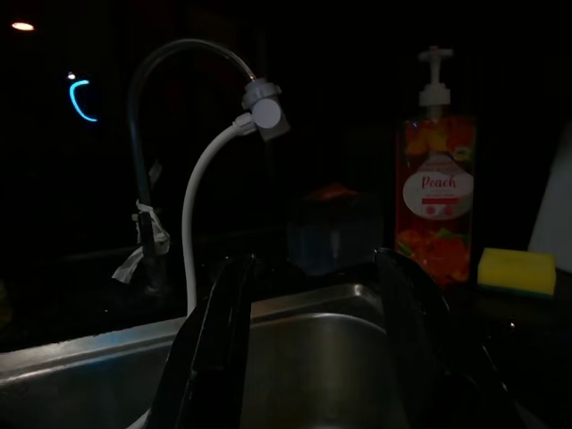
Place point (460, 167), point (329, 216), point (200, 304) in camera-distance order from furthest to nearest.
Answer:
1. point (329, 216)
2. point (460, 167)
3. point (200, 304)

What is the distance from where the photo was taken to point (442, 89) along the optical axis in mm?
429

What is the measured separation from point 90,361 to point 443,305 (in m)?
0.46

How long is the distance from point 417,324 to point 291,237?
481mm

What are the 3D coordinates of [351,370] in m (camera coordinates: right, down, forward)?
(0.084, 0.209, 0.462)

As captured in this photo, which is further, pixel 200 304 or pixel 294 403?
pixel 294 403

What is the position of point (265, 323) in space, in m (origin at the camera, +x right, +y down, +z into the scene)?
(-0.026, 0.150, 0.471)

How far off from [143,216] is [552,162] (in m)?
0.56

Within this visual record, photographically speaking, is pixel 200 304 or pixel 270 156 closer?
pixel 200 304

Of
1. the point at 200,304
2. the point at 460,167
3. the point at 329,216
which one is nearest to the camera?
the point at 200,304

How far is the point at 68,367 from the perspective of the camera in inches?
16.11

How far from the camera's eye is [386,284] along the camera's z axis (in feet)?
0.32

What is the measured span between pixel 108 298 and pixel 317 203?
1.029ft

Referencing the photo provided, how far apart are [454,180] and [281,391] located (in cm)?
35.5

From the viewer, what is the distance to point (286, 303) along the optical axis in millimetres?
494

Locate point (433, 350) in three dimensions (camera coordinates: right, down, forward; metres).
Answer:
(0.027, 0.027, 0.067)

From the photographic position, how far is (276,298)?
19.49 inches

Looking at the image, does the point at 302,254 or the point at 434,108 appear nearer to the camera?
the point at 434,108

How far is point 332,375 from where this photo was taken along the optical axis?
477 mm

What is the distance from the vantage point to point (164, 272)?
463 millimetres

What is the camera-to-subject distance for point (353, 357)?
461 millimetres

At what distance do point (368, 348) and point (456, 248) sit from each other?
16.6cm

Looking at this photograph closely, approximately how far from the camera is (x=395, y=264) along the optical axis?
90mm
